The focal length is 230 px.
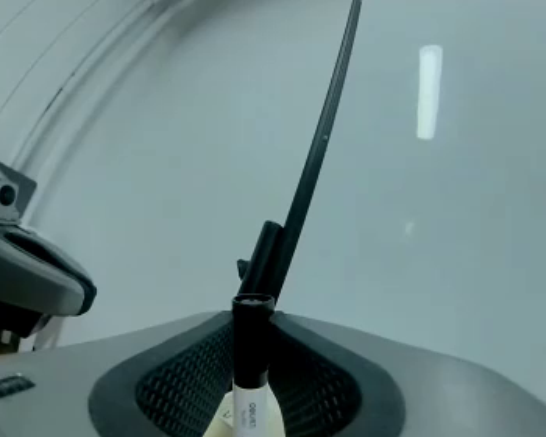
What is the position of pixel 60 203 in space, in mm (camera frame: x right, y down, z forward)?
(-1280, -59, 1111)

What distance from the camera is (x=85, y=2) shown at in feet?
2.767

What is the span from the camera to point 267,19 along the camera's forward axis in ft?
3.477

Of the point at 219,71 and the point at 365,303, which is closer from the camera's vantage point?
the point at 365,303

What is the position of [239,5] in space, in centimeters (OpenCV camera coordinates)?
(-22.8, -156.4, 132.3)

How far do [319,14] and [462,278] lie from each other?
1.252 m

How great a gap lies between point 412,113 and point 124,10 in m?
1.923

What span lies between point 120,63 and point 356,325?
183.3cm

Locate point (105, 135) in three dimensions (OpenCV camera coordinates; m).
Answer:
(-1.082, -0.521, 1.248)

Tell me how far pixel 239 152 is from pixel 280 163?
168 millimetres

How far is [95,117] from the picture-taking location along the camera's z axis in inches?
45.99

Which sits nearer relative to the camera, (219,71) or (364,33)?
(364,33)

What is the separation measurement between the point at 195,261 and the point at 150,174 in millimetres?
508

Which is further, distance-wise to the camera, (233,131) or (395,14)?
(233,131)

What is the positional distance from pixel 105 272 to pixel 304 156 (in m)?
0.886

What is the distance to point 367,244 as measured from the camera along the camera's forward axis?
204 millimetres

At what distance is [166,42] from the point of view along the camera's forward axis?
4.584 feet

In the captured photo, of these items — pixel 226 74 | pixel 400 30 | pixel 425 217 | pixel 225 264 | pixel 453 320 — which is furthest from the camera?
pixel 226 74

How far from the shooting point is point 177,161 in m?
0.880

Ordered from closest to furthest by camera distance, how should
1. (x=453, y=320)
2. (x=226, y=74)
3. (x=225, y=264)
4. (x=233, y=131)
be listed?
(x=453, y=320) < (x=225, y=264) < (x=233, y=131) < (x=226, y=74)

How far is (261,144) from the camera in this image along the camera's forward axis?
72.6cm

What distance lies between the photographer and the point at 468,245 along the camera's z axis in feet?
0.543

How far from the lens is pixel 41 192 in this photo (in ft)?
3.303
